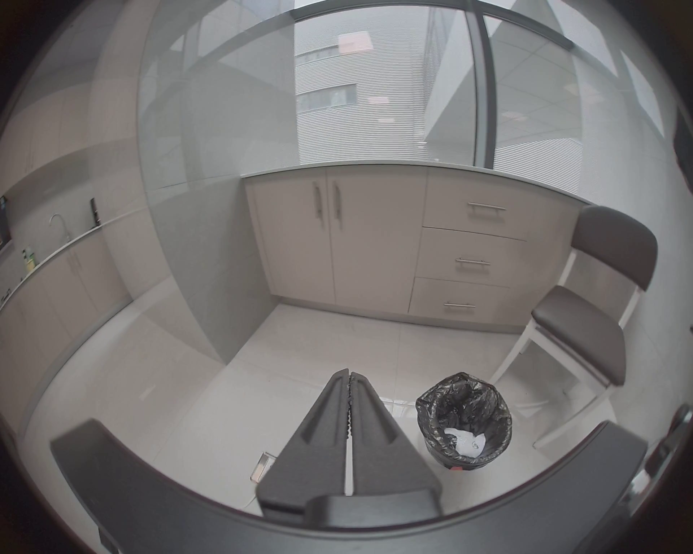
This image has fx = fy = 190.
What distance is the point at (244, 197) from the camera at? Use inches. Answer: 30.8 inches
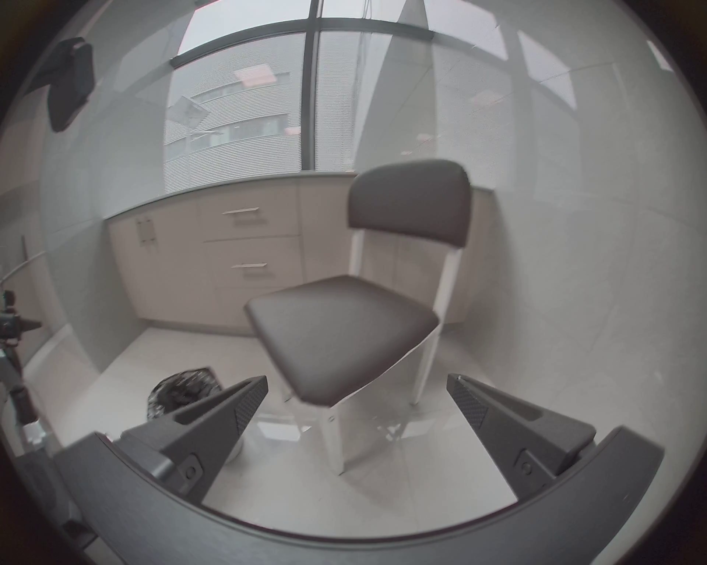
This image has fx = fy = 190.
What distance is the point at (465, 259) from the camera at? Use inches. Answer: 30.9 inches
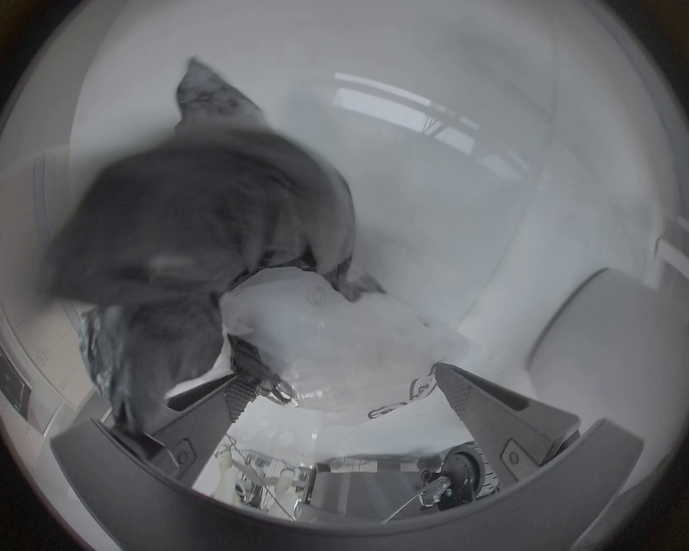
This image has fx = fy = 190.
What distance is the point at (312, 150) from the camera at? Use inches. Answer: 3.8 inches
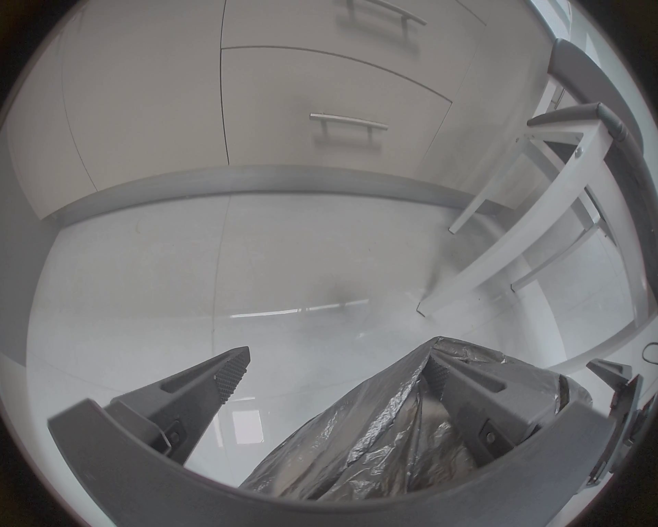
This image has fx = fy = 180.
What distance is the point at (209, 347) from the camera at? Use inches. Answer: 9.0 inches
